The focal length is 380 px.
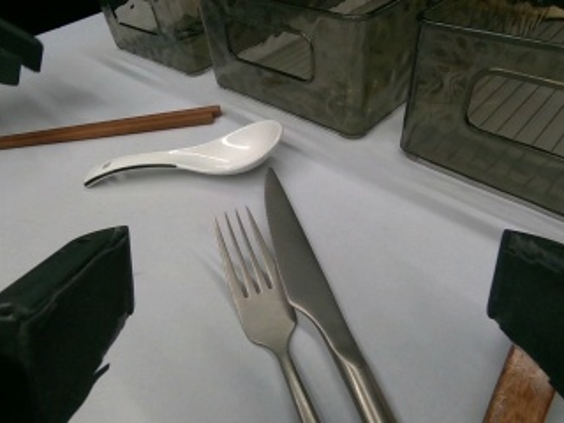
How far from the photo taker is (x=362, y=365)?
0.470ft

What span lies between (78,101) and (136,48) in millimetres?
90

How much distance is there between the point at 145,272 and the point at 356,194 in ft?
0.39

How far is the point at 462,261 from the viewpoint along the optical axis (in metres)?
0.17

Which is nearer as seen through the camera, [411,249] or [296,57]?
[411,249]

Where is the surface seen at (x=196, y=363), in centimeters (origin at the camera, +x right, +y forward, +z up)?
(-3.5, 15.4, -6.2)

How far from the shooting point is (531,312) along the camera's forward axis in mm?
75

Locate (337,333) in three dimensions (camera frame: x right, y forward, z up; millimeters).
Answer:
(22, 153, -49)

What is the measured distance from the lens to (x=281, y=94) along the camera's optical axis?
0.27 metres

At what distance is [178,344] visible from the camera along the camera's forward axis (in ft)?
0.53

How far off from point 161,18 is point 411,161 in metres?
0.24

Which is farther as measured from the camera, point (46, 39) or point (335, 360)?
point (46, 39)

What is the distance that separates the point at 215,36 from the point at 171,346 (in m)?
0.23

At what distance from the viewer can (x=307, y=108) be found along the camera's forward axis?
25.9cm

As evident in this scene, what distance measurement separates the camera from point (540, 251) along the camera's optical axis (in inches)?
2.86

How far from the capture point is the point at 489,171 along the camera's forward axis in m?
0.20

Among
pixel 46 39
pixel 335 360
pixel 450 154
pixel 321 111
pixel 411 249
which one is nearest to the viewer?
pixel 335 360

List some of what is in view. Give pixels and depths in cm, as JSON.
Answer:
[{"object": "steel fork", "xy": [254, 291], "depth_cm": 17.4}]
